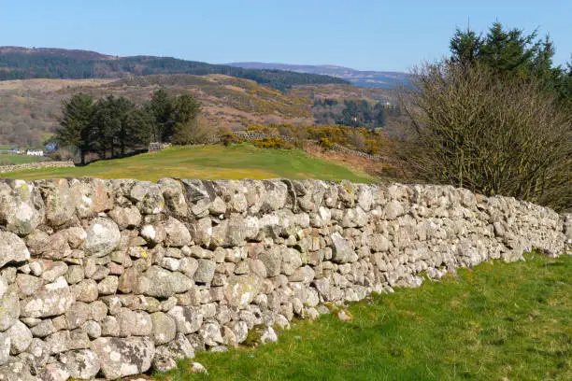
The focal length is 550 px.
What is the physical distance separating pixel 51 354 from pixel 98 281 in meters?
0.88

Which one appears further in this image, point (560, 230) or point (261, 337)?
point (560, 230)

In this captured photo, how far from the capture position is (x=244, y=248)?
7758 millimetres

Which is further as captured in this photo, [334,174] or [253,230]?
[334,174]

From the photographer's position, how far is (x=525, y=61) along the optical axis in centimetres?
3822

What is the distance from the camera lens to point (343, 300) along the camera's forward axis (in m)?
9.77

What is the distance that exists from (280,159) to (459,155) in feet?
109

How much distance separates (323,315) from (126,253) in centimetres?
397

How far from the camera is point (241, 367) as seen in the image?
252 inches

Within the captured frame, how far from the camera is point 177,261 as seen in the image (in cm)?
663

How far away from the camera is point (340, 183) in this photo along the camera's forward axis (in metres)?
10.3

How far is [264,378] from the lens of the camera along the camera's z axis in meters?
6.22

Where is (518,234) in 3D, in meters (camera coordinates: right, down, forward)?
(7.64, 1.46, 18.14)

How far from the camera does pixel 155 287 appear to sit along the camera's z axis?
630 centimetres

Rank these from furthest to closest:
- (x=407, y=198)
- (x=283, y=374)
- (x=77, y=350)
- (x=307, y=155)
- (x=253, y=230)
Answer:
1. (x=307, y=155)
2. (x=407, y=198)
3. (x=253, y=230)
4. (x=283, y=374)
5. (x=77, y=350)

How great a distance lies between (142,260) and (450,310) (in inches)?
252

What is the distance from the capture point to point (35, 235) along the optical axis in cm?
512

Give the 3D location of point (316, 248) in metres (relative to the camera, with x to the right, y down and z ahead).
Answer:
(0.51, 0.98, 9.28)

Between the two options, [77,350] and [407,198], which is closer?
[77,350]

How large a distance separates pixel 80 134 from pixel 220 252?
253ft

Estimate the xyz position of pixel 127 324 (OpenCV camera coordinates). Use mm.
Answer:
(-1701, 1440, 5922)

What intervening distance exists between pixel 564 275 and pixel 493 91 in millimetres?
13429

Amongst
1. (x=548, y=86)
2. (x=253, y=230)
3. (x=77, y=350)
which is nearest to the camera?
(x=77, y=350)
